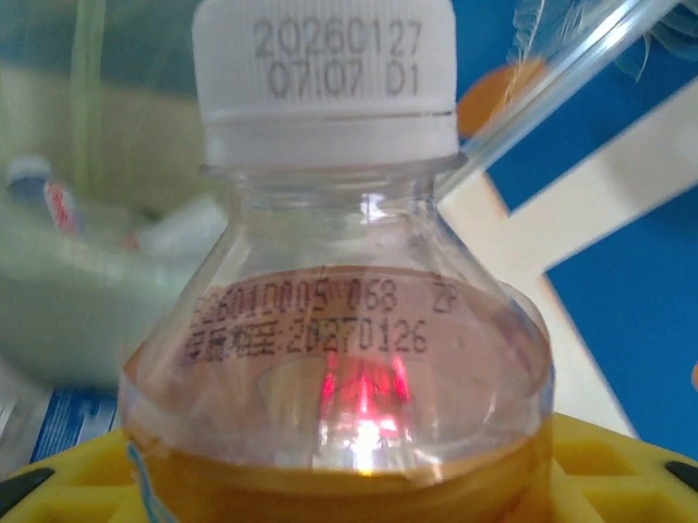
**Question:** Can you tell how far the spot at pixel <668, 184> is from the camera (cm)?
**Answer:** 55.8

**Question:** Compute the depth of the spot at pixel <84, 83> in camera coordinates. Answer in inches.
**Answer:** 13.6

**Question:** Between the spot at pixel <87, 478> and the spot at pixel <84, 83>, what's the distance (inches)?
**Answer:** 14.8

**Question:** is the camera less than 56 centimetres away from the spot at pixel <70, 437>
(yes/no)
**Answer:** yes

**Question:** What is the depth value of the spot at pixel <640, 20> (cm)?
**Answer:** 56.0

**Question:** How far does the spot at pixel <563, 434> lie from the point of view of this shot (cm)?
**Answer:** 7.1

